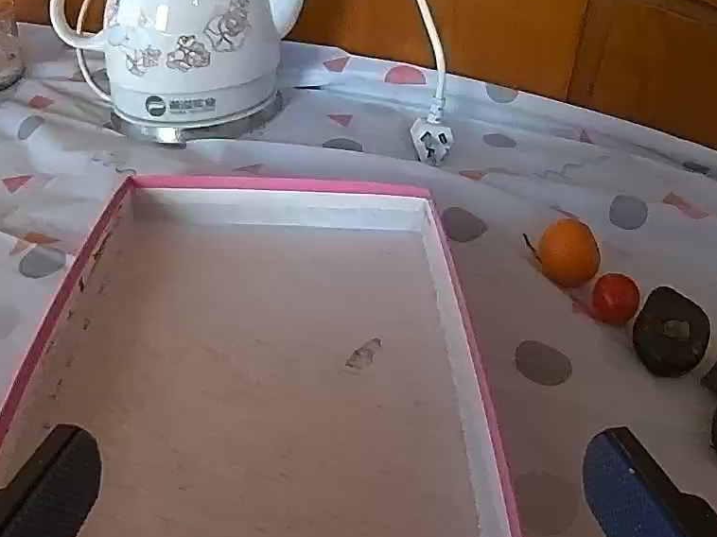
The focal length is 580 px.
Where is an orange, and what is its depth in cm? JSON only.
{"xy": [568, 249], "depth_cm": 31.7}
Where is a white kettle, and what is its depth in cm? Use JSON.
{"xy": [195, 14], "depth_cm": 38.9}
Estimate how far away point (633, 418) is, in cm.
25.0
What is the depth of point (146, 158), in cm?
39.2
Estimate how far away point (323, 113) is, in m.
0.495
